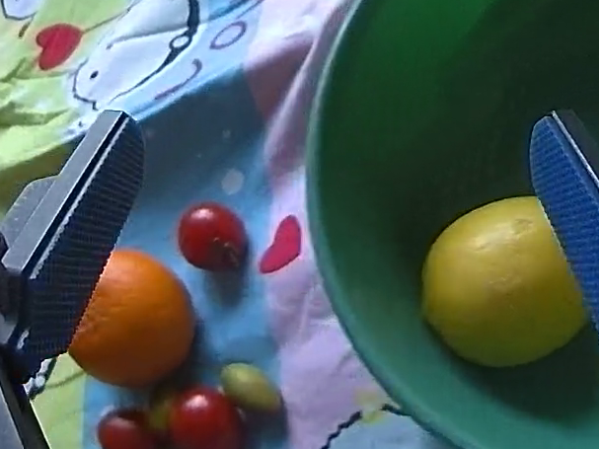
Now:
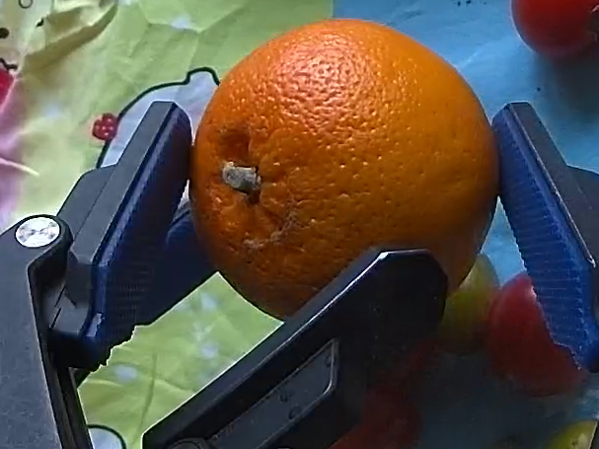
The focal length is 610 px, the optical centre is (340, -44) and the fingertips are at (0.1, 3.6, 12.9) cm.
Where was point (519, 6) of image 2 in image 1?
[180, 243]
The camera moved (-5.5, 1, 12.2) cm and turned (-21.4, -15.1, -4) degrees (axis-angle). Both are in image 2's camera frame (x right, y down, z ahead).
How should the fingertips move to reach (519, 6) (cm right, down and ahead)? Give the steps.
In image 1: (180, 243)
Lens distortion: too large to triangulate
Estimated depth ~ 15.8 cm
Right of the camera ~ 4.8 cm
Down from the camera ~ 1.3 cm
Offset = (right, down, depth) - fingertips = (4.8, 1.3, 15.8) - (0.1, 3.6, 12.9) = (4.7, -2.3, 2.9) cm
If I closed now, would that point be between the fingertips? no
